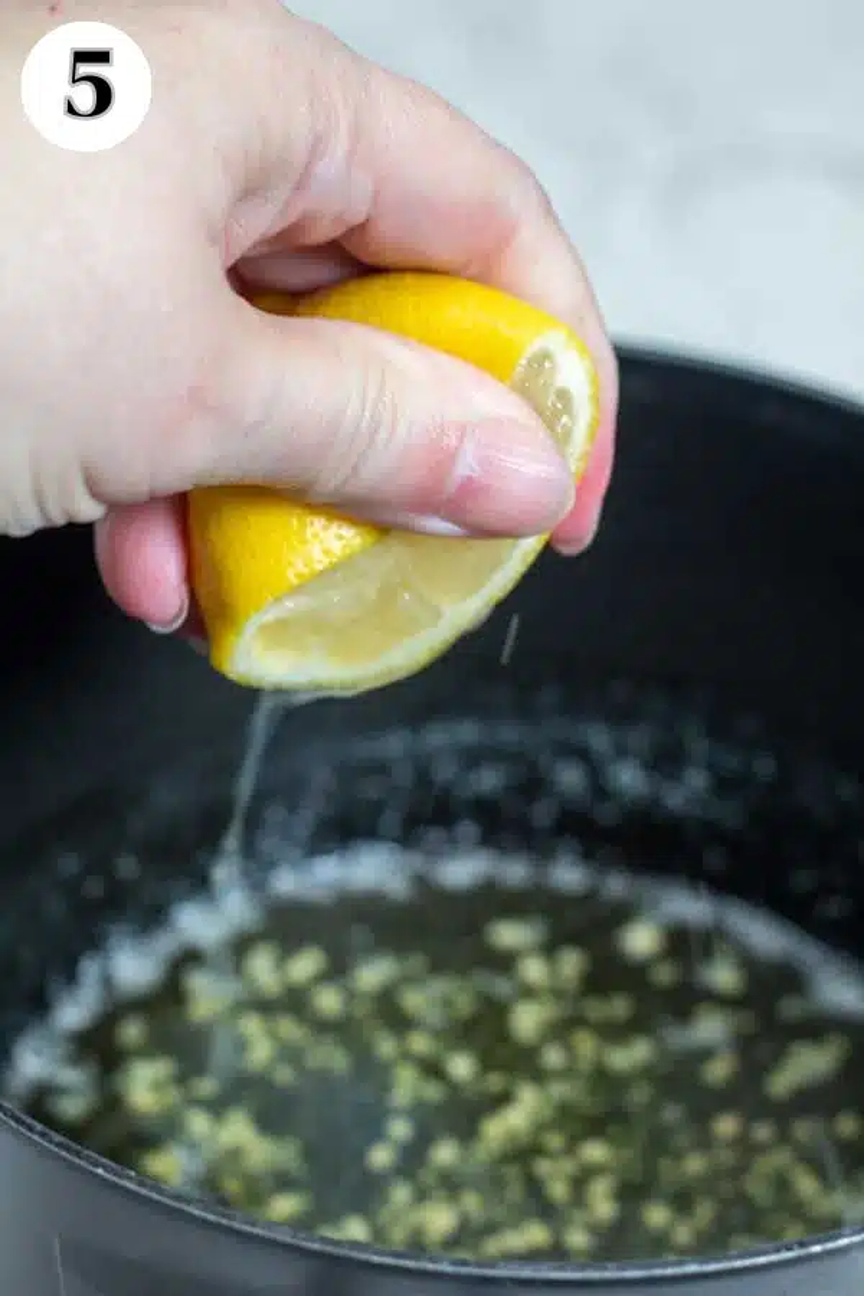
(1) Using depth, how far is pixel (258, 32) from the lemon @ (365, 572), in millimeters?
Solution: ~87 millimeters
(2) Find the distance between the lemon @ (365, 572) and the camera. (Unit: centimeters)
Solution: ~42.2 centimeters
